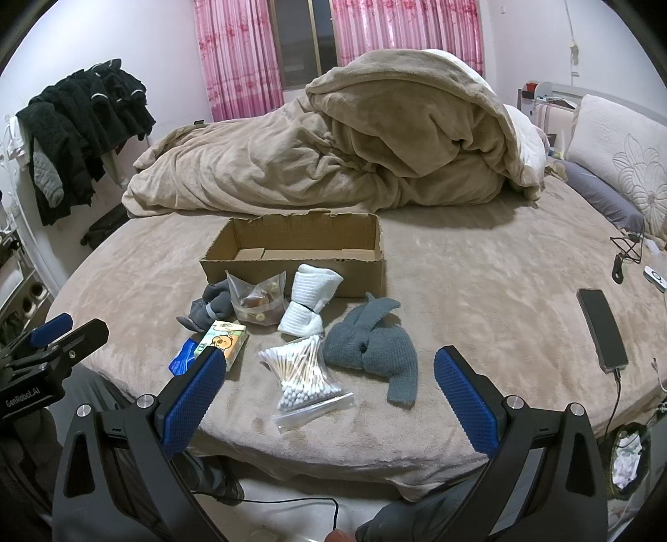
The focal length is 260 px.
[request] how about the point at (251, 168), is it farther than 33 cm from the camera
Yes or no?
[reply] Yes.
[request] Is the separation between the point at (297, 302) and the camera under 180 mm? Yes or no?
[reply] No.
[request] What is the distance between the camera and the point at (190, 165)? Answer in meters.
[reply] The camera is 0.604 m from the point at (190, 165).
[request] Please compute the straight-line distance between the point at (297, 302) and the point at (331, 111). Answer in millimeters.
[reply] I'd say 398 mm.
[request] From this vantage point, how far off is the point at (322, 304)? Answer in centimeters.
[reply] 30.2 cm.
